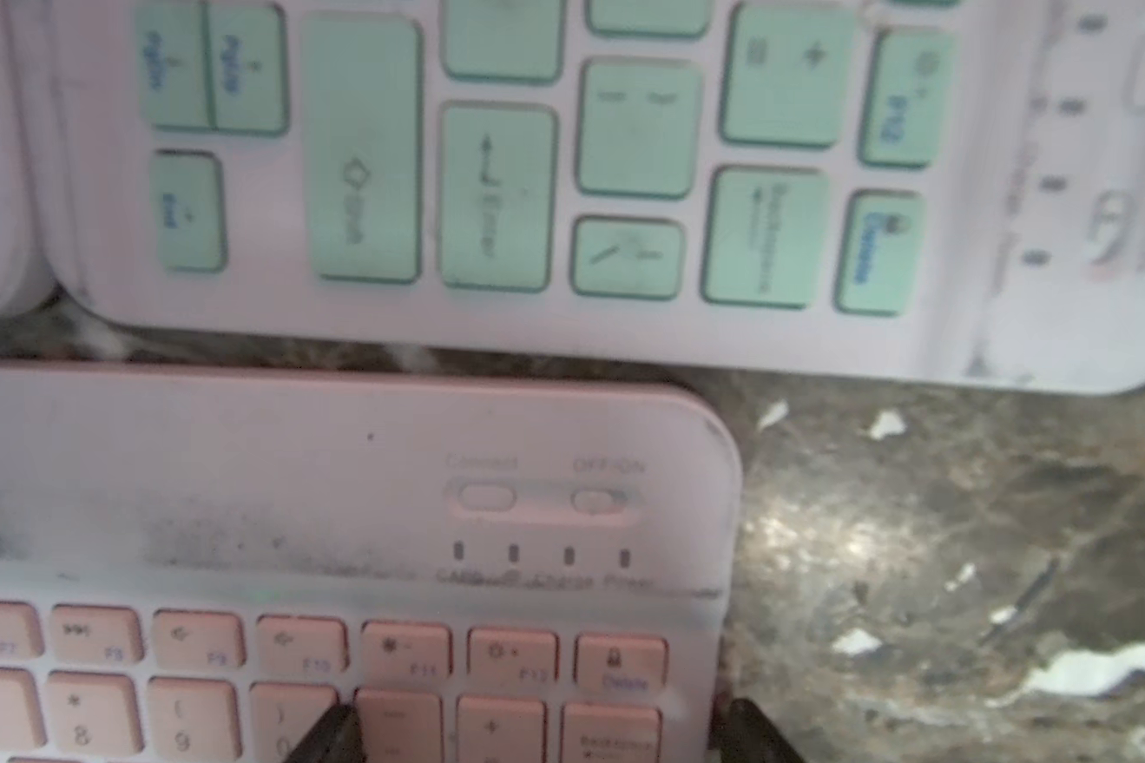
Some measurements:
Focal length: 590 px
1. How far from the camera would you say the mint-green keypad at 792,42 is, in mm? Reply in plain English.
Along the camera's viewing axis, the mint-green keypad at 792,42 is 67mm out.
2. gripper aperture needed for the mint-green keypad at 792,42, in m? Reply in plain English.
A gripper closing on the mint-green keypad at 792,42 needs an opening of about 0.014m.
